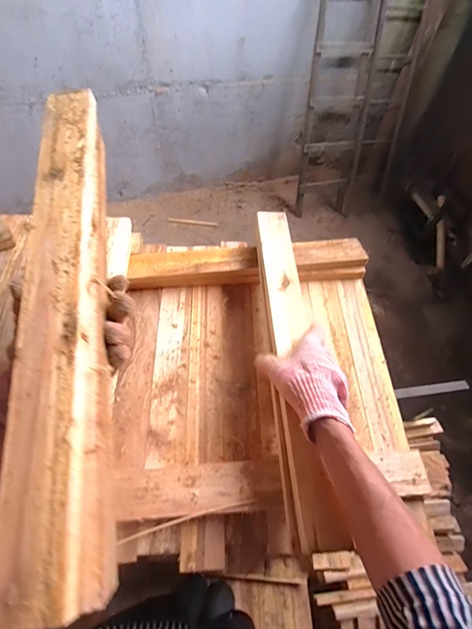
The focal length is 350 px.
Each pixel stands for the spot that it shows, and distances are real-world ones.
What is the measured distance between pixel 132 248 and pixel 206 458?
1.216 ft

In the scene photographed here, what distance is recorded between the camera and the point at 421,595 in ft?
0.858

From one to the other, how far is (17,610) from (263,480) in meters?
0.264

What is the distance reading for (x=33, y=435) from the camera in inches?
10.16

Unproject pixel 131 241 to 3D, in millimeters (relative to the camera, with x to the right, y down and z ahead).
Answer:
(-183, -129, 606)

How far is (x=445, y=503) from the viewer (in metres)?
1.443

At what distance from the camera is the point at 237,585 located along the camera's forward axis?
110.4cm

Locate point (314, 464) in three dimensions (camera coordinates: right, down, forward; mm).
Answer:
(88, 169, 390)

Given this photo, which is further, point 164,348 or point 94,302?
point 164,348

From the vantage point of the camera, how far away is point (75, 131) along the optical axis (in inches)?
15.20

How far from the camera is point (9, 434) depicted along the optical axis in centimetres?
25.9

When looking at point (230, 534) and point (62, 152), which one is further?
point (230, 534)

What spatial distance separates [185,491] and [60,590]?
195 mm

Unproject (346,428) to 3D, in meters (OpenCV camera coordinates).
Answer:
(0.113, 0.116, 0.353)

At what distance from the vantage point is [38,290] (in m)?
0.307

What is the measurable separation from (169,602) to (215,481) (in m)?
0.953

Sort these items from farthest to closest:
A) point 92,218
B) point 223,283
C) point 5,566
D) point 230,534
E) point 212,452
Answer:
point 223,283
point 212,452
point 230,534
point 92,218
point 5,566

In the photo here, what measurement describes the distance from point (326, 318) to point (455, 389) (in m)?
0.776

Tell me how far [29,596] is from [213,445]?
27.0 centimetres

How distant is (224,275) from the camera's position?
59.4 centimetres

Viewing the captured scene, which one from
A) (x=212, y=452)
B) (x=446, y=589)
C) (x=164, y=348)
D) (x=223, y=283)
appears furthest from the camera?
(x=223, y=283)

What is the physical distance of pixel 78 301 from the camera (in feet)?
0.985

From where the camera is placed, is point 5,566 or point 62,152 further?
point 62,152
